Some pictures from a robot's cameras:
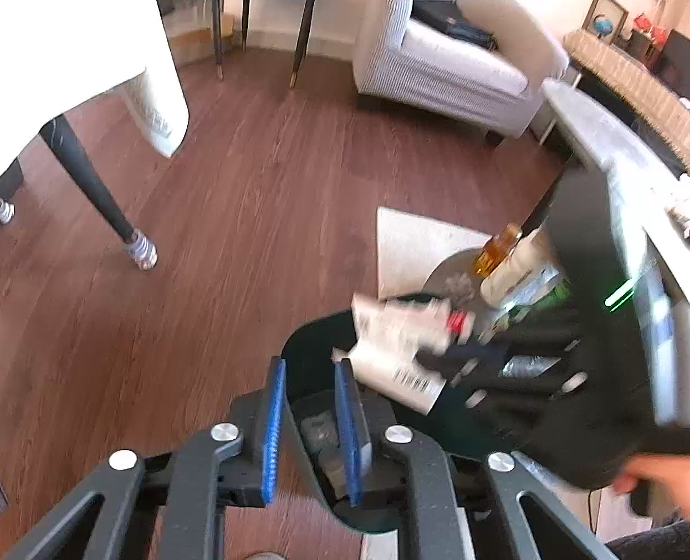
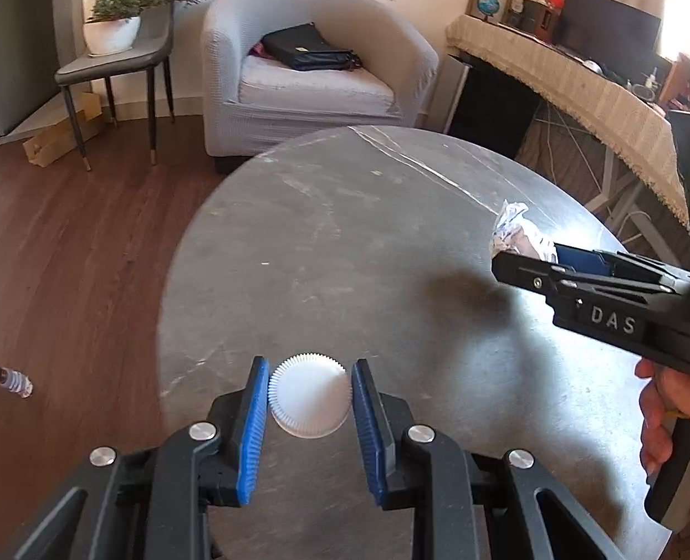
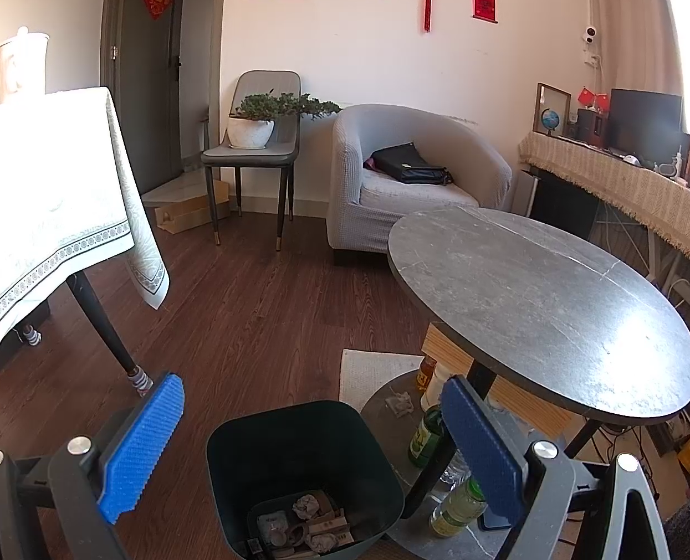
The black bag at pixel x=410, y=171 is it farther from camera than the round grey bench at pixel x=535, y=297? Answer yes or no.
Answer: yes
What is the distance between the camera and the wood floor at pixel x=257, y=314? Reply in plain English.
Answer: 1101 mm from the camera.
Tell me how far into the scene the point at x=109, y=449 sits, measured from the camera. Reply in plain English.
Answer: The camera is 62 mm from the point at x=109, y=449.
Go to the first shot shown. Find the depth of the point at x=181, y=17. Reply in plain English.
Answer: About 1621 mm.
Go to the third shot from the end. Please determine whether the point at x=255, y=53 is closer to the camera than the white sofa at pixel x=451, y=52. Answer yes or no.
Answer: no
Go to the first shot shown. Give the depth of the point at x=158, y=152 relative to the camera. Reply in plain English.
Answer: Looks like 820 mm.
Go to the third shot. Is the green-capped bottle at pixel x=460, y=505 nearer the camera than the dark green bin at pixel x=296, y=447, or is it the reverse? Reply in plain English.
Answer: The closer one is the green-capped bottle.
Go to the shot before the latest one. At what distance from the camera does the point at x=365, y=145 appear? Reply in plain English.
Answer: Roughly 311 mm from the viewpoint.
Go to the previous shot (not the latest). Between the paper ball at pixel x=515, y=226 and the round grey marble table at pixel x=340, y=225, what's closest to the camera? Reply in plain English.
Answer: The paper ball, it seems.
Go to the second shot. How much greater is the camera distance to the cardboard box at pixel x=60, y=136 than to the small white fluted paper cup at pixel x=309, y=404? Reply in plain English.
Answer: Roughly 896 mm.
